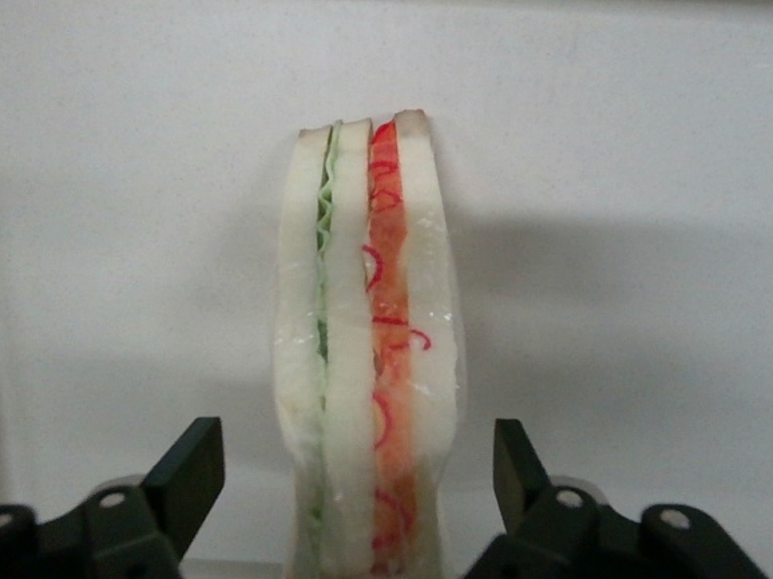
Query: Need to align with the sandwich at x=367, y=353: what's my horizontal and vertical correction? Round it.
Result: The gripper is lined up with the sandwich at x=367, y=353 once it moves 0.00 metres to the right and 0.03 metres up.
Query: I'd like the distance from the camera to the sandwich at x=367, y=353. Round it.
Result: The sandwich at x=367, y=353 appears at a camera distance of 0.14 metres.
